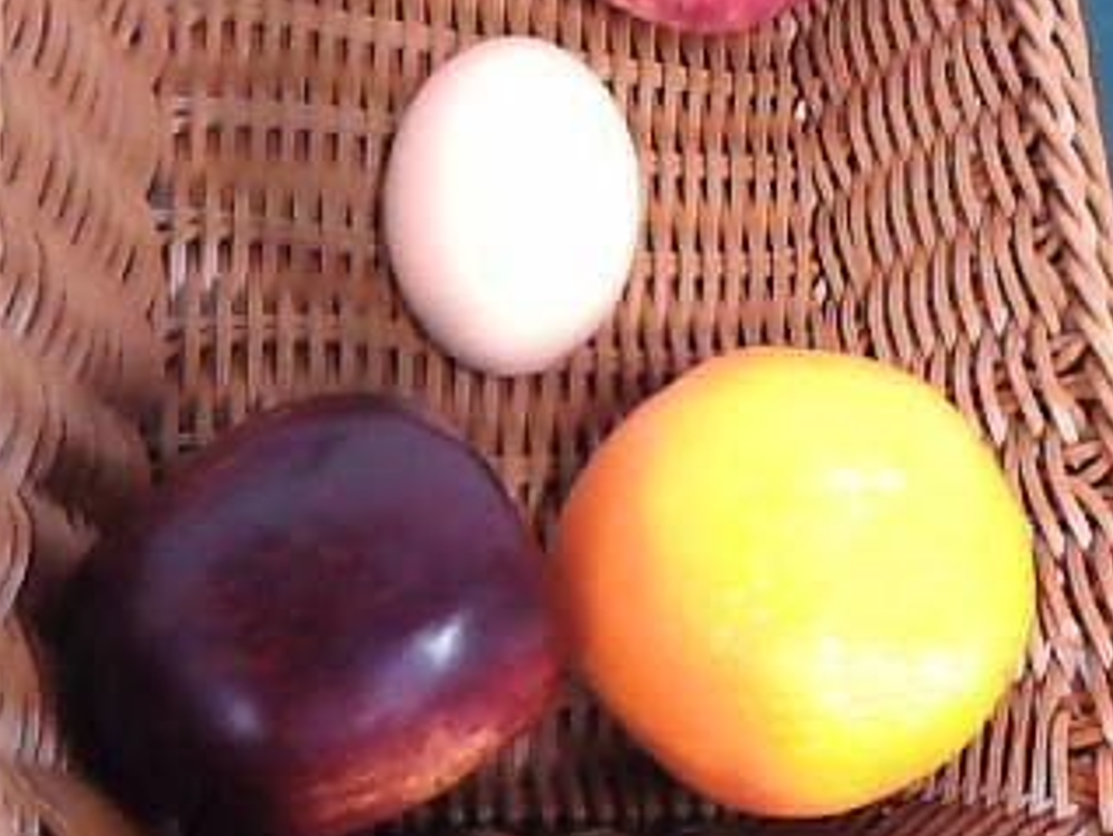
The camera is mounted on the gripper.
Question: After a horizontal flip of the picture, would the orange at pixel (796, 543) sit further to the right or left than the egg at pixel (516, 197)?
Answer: left

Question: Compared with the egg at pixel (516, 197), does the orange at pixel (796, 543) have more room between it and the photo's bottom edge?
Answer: no

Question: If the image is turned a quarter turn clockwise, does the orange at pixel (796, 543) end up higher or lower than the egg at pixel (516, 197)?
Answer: lower

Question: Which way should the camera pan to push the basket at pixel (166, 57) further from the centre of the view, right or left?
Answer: right

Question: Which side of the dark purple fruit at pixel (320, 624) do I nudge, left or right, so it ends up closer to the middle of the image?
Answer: left

